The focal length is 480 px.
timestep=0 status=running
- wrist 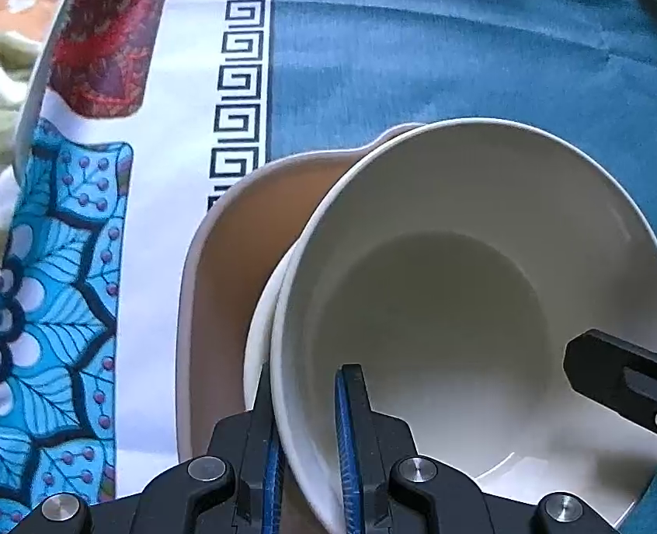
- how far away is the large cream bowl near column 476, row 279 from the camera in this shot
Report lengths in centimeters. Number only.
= 14.7
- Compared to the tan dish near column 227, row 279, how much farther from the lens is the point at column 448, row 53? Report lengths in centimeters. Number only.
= 10.2
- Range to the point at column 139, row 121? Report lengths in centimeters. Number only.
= 21.1
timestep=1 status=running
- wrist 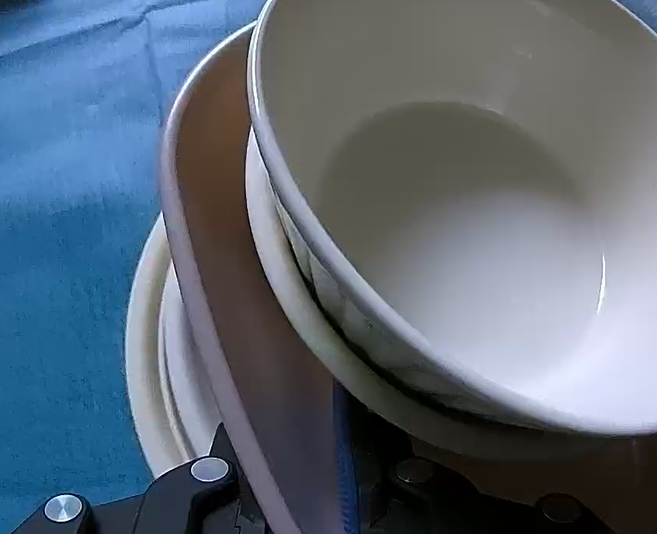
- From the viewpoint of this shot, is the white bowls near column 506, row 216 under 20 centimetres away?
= yes
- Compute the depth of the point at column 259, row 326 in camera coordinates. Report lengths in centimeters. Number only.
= 8.7
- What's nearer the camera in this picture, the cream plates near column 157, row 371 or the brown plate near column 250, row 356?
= brown plate
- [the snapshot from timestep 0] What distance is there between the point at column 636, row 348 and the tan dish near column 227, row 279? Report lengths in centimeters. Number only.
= 11.6
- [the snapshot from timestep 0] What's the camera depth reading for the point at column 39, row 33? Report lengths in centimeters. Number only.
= 43.1
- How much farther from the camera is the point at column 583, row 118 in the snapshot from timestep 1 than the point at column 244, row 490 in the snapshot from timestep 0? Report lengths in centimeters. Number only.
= 4.3
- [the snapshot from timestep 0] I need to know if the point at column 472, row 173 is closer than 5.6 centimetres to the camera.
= no
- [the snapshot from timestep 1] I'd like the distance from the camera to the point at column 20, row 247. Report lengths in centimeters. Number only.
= 17.5
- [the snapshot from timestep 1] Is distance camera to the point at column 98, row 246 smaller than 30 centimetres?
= yes
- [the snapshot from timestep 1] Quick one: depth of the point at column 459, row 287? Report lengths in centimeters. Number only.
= 11.3
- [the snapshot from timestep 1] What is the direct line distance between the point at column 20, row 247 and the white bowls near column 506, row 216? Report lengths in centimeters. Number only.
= 18.8
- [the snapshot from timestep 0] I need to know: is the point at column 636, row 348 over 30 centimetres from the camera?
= no
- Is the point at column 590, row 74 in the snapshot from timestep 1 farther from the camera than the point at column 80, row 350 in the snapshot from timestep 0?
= no
